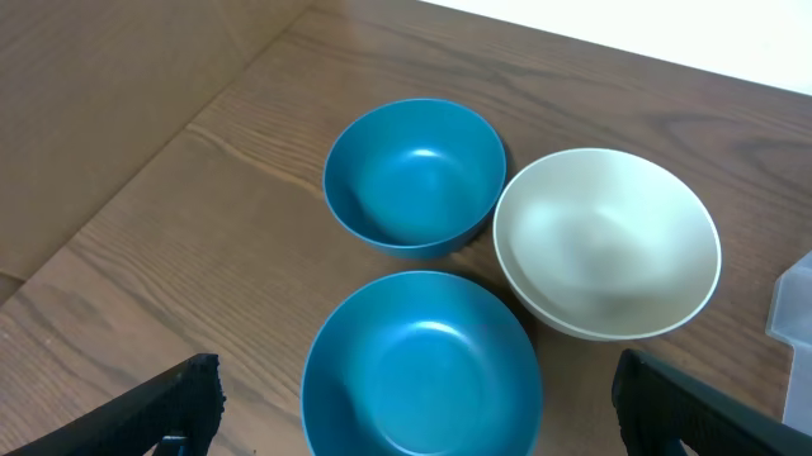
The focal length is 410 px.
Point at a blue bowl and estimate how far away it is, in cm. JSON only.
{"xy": [421, 380], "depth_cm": 34.1}
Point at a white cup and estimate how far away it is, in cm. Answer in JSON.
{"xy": [607, 236], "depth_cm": 38.9}
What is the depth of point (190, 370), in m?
0.084
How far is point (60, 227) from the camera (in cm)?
45.6
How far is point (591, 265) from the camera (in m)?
0.379
